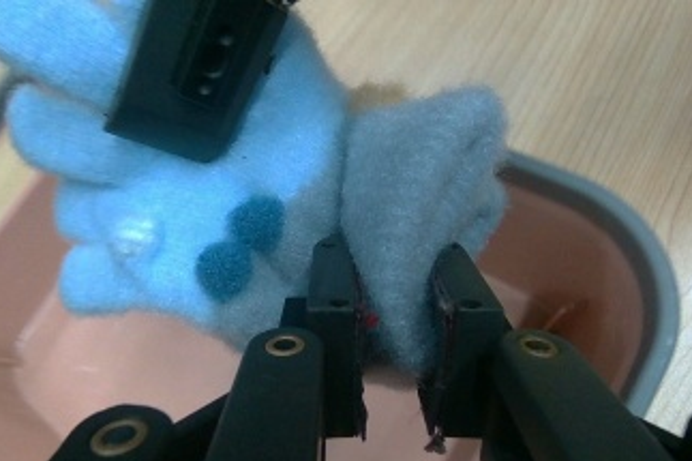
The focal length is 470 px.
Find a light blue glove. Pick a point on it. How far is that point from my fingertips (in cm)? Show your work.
Where the fingertips would meet: at (380, 288), depth: about 11.4 cm
Light blue glove: at (193, 232), depth: about 9.6 cm
Ahead = object depth - fingertip depth = 9.6 - 11.4 = -1.8 cm
Right of the fingertips: about -4.0 cm
Down from the fingertips: about -1.3 cm
Distance = sqrt(ahead^2 + right^2 + down^2) = sqrt((-1.8)^2 + (-4.0)^2 + (-1.3)^2) = 4.6 cm
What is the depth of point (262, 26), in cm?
7.7
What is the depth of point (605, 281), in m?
0.14
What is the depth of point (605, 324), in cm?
14.4
